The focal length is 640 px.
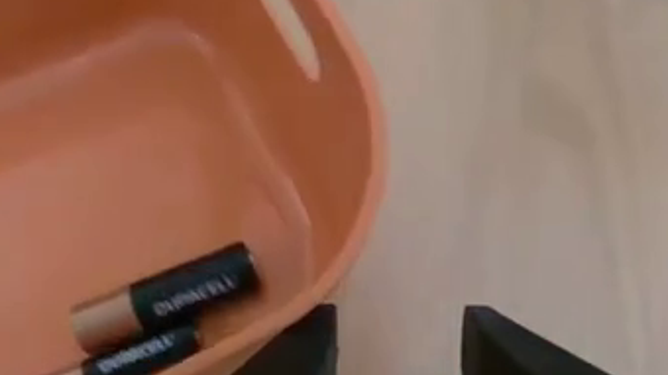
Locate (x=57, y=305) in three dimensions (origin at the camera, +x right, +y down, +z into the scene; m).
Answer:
(-0.077, 0.033, 0.179)

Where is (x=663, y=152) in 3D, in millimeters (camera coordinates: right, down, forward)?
(97, -10, 186)

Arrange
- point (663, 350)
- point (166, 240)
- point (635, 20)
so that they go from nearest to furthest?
point (663, 350)
point (166, 240)
point (635, 20)

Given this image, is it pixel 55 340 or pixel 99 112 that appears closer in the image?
pixel 55 340

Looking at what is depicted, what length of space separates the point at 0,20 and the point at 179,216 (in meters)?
0.079

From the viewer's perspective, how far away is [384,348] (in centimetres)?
17.0

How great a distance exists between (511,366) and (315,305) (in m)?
0.035

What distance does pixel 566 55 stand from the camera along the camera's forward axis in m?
0.202

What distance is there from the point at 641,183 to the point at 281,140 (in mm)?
105

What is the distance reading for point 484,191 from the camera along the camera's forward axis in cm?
18.6

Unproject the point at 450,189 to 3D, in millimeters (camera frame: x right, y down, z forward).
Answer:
(34, 1, 187)

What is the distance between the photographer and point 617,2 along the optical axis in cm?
20.9

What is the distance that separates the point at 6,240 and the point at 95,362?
0.164 feet

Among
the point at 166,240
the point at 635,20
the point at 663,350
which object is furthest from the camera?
the point at 635,20

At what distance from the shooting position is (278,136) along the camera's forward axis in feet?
0.629

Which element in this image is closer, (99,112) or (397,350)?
(397,350)

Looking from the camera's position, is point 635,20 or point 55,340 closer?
point 55,340

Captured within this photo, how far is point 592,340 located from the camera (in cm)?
16.6

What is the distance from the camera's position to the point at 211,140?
197 mm

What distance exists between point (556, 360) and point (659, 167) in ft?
0.410

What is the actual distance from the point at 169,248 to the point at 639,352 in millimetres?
131

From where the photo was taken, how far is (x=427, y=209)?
0.607 ft

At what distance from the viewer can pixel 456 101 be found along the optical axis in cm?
19.8
